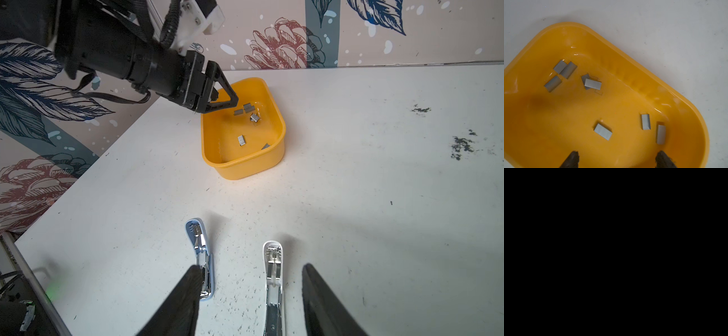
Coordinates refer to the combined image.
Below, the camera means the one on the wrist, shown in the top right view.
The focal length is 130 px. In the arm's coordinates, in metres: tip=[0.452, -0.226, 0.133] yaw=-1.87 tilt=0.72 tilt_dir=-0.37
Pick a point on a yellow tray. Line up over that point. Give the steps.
Yellow tray: pixel (551, 126)
Going straight down, the gripper lands at: (610, 137)
Offset right in the image ≈ -0.090 m
Offset up in the image ≈ 0.015 m
Image right, in the arm's axes = (cos(yaw), sin(yaw)) = (cos(-1.87), sin(-1.87)) = (-0.295, -0.956)
Image up, in the arm's axes = (-sin(yaw), cos(yaw)) = (0.956, -0.295)
Move = offset right × image right + offset up × image up = -0.090 × (-0.295, -0.956) + 0.015 × (0.956, -0.295) = (0.041, 0.082) m
Target = tip + move = (0.452, -0.226) + (0.041, 0.082) = (0.493, -0.144) m
Distance to move = √(0.041² + 0.082²) = 0.092 m
Lined up already (within 0.02 m)? 0.092 ≥ 0.02, so no
